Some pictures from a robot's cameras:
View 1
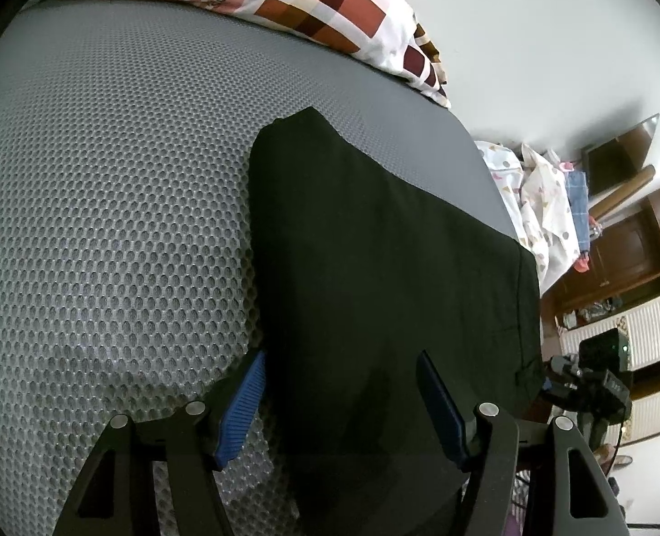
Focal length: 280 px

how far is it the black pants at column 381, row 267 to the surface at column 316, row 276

4.9 cm

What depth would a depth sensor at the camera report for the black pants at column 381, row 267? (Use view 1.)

17.4 cm

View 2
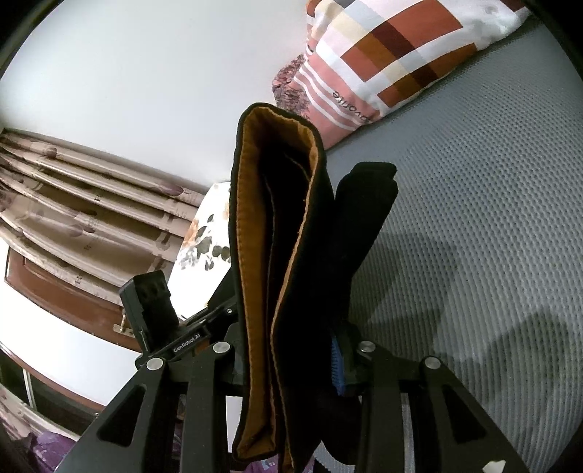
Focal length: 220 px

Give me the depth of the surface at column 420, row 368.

6.7 cm

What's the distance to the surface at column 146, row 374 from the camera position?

5.6 cm

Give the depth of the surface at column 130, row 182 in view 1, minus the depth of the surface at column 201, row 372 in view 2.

5.5 cm

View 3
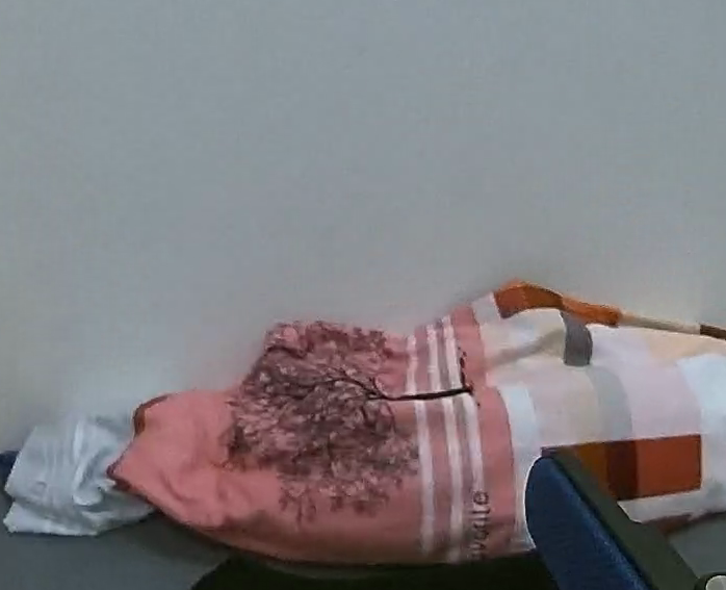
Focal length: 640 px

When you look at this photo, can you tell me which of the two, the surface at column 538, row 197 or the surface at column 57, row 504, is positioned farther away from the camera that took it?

the surface at column 538, row 197

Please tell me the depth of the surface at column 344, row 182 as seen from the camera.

61.4 cm

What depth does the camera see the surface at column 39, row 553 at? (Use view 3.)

51.2 cm

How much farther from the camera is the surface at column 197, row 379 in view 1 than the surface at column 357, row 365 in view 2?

3.7 cm

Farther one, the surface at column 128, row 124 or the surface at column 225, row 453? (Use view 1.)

the surface at column 128, row 124

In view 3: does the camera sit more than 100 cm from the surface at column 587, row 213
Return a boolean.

false

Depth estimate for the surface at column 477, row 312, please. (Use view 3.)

62.6 cm

